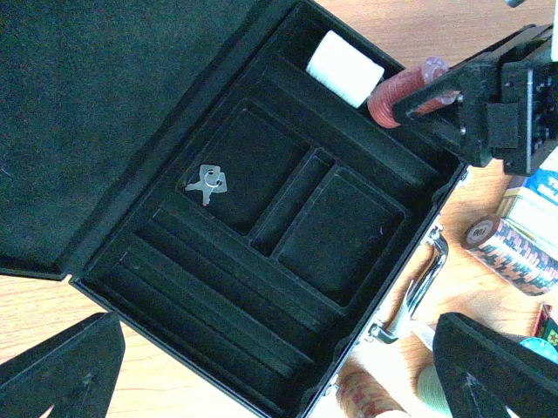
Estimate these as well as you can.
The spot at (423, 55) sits 32.6 centimeters from the camera.
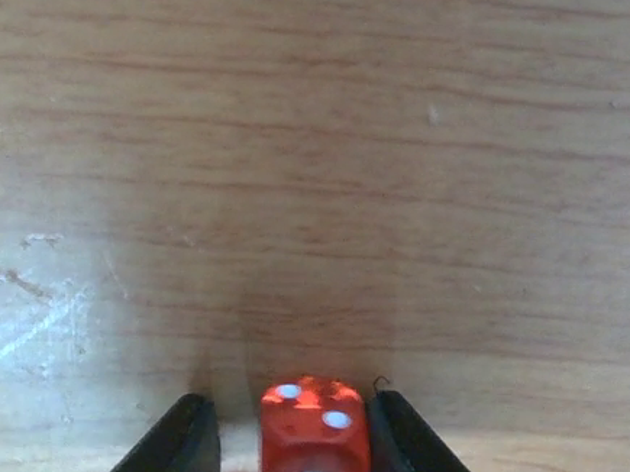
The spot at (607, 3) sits 7.8 centimeters from the camera.
